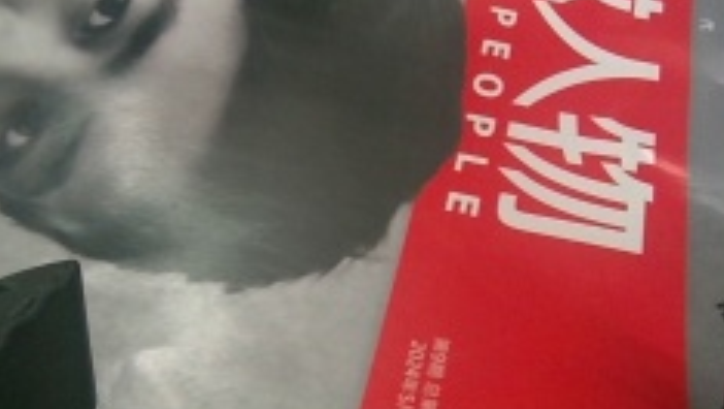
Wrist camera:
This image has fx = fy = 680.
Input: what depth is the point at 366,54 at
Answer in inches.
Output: 5.8 inches
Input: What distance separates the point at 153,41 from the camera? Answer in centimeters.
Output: 14.8 centimeters
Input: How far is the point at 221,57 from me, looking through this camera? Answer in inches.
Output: 5.8 inches
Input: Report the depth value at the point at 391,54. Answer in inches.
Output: 5.8 inches
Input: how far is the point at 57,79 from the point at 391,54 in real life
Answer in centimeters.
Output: 7.1 centimeters
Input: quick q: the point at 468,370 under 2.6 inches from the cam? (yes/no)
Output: no
